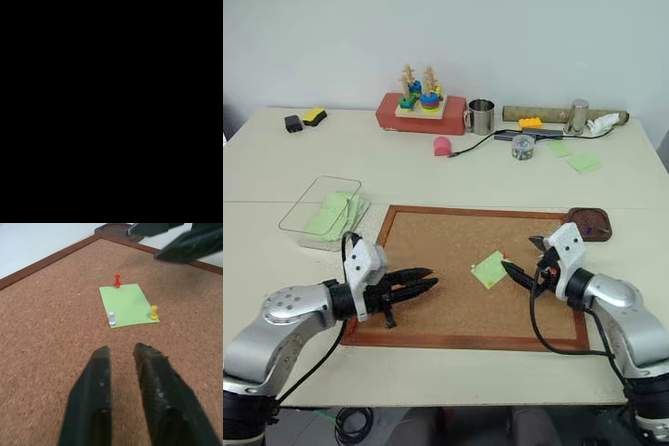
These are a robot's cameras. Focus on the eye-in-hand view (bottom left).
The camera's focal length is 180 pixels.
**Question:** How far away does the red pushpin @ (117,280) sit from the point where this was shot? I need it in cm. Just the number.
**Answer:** 22.5

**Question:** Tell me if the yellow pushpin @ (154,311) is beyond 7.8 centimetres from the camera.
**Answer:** Yes.

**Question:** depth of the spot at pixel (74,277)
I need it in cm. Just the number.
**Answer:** 23.8

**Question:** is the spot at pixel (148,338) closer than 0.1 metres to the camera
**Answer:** No.

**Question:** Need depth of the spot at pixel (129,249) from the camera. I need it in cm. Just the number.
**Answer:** 30.7

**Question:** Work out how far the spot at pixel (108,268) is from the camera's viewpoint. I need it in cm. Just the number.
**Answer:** 25.9

